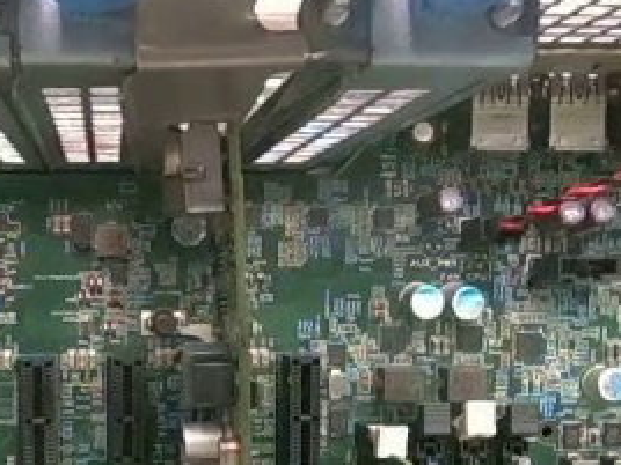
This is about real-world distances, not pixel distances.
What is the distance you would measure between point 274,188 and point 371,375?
0.05 meters

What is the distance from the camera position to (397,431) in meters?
0.20

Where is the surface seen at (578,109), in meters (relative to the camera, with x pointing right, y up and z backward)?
(0.059, 0.027, -0.221)

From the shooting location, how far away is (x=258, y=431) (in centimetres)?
21.5

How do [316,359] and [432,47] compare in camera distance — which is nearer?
[432,47]

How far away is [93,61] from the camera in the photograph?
10.7 centimetres

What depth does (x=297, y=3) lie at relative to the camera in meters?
0.11

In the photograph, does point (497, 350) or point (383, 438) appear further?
point (497, 350)

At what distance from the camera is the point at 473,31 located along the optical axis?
0.12 meters

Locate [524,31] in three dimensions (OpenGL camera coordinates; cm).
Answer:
(2.5, 2.4, -11.8)

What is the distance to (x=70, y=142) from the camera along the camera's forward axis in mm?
169

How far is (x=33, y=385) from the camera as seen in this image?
7.77 inches

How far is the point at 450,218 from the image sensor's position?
0.753ft

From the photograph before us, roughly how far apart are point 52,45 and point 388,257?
133 mm

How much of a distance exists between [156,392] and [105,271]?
3.1 centimetres

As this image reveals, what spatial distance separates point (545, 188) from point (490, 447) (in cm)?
6.4

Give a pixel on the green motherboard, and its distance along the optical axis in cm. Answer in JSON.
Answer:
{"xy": [571, 304], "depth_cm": 23.5}

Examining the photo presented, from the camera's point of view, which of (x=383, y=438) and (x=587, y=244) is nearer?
(x=383, y=438)
